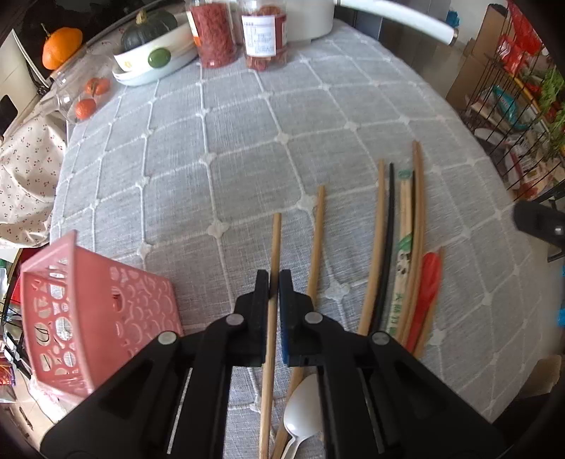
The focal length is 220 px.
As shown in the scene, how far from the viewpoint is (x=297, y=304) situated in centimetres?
8.9

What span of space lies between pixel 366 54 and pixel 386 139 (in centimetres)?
19.6

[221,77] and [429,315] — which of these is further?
[221,77]

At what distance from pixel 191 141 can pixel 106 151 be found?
5.17 inches

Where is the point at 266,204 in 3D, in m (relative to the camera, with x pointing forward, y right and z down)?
(0.168, -0.005, -0.013)

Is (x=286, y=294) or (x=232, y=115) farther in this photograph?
(x=232, y=115)

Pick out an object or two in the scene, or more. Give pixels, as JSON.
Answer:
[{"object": "pink basket", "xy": [88, 310]}, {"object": "wooden chopstick", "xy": [276, 243]}]

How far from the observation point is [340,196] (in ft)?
0.545

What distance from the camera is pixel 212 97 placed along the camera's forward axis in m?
0.219

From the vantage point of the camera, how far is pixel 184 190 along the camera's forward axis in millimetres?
177

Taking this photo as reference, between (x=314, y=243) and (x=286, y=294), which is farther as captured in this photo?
(x=314, y=243)

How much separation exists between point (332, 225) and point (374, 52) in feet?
1.046

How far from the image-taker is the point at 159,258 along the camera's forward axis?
0.158m

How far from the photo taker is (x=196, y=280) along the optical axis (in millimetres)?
150

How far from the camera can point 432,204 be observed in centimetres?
15.7

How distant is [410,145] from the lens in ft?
0.589

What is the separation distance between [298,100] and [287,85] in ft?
0.109

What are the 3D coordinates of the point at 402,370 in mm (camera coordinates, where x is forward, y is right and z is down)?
(49, 43, 49)
